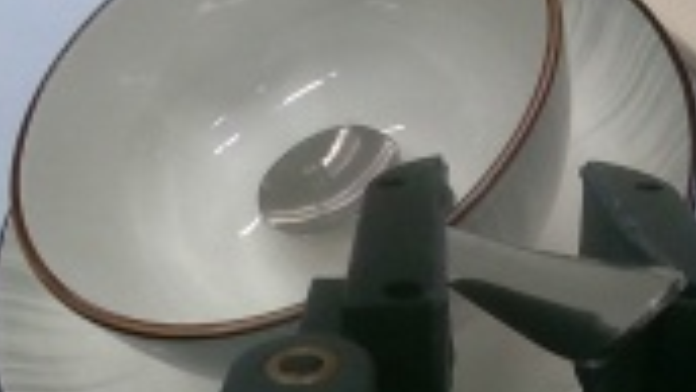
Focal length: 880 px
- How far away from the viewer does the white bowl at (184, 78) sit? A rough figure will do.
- 22 centimeters.
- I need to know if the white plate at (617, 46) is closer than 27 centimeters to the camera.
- Yes.
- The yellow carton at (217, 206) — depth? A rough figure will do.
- The camera can't see the yellow carton from here.
